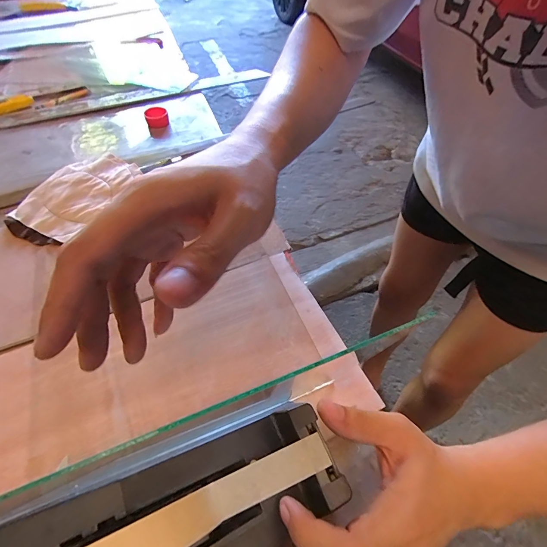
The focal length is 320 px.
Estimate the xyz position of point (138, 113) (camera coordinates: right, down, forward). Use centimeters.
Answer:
(-25.5, -30.3, 60.1)

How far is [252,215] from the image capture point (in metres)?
0.16

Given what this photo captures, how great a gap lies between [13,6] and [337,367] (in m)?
1.30

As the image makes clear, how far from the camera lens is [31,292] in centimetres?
34.4

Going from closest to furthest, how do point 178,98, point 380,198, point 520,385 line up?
point 178,98
point 520,385
point 380,198

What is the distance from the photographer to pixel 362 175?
178.6cm

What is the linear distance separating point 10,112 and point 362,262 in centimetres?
116.1

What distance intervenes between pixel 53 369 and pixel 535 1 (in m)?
0.46

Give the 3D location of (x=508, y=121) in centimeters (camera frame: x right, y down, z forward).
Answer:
(19.1, -12.3, 25.8)

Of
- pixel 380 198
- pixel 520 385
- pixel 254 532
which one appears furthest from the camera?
pixel 380 198

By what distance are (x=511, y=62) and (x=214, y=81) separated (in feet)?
8.36

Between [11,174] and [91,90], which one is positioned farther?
[91,90]

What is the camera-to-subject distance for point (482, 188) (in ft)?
1.03

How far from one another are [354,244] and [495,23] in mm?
1224

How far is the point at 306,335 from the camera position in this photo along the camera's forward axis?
321mm

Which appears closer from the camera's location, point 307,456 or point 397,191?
point 307,456

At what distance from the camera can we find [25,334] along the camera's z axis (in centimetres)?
31.9

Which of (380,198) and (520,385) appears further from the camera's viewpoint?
(380,198)

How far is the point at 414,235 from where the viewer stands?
60.4 centimetres

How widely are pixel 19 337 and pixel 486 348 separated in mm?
624

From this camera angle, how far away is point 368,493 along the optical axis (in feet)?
0.79

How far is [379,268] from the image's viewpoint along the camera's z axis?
1.28m

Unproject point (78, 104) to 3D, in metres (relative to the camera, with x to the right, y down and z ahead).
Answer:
(-0.362, -0.313, 0.592)
